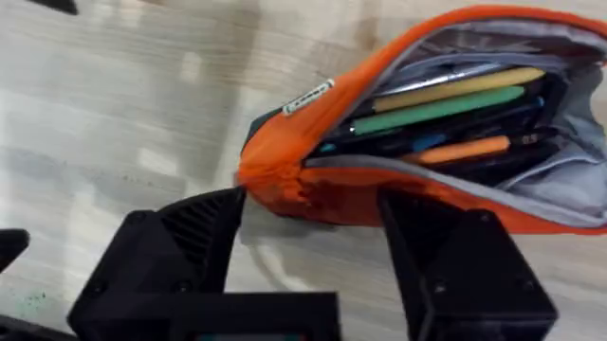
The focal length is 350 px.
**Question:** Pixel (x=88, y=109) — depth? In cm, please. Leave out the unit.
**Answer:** 27.8

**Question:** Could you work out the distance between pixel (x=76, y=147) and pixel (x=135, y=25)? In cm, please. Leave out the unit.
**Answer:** 11.0

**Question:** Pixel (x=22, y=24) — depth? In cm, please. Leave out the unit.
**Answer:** 27.4

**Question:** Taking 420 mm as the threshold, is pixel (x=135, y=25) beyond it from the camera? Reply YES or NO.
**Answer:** NO.

